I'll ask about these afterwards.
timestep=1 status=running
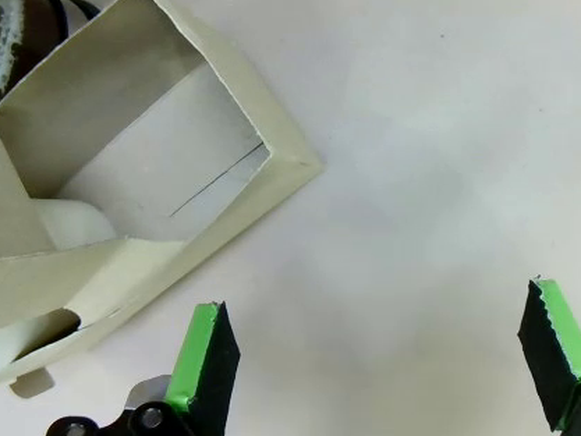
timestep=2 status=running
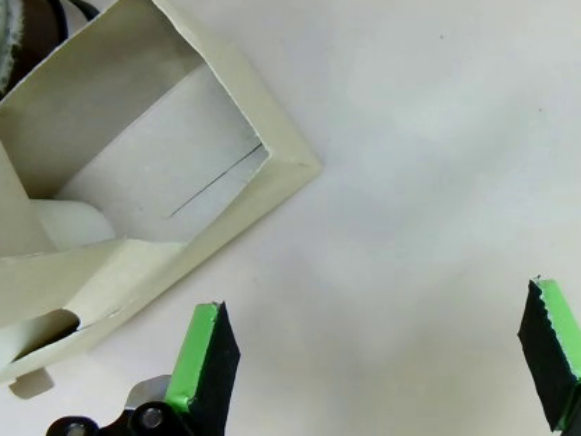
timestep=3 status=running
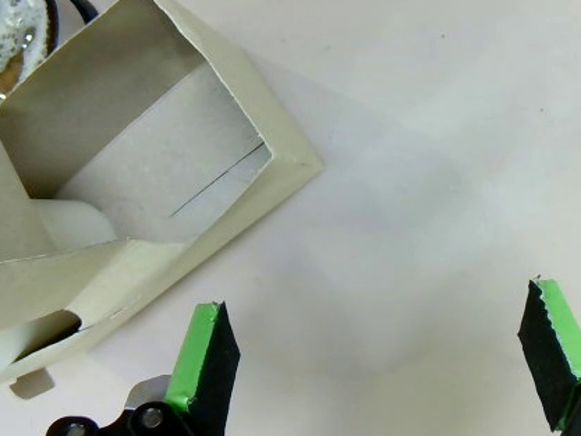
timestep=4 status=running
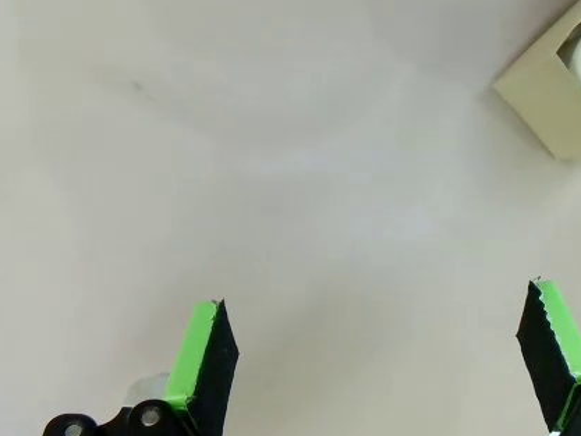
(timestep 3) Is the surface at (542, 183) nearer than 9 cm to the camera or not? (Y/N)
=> N
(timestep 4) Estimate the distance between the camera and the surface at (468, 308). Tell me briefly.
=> Close to 36.7 cm.
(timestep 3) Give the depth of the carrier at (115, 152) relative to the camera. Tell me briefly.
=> Roughly 27.3 cm.
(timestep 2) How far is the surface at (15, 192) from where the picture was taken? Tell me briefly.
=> It's 16.7 cm away.
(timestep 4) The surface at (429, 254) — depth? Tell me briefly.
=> The camera is 36.4 cm from the surface at (429, 254).
